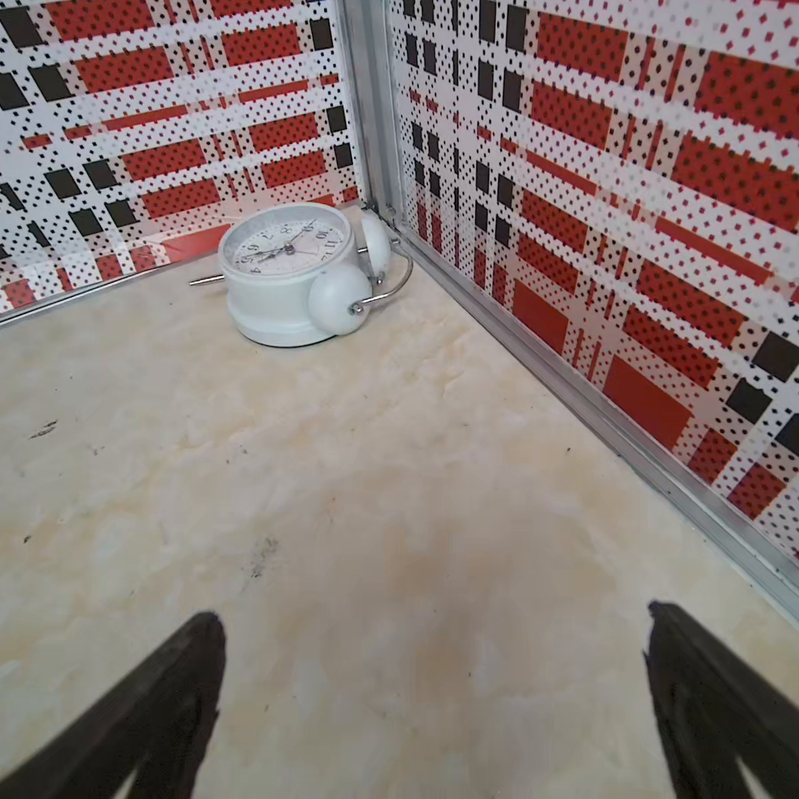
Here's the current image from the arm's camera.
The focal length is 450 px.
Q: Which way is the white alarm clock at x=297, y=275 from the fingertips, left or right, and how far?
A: Close to 3.8in left.
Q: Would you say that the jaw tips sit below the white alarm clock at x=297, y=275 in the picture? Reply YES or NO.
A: YES.
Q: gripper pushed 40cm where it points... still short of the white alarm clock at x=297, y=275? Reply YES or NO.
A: NO
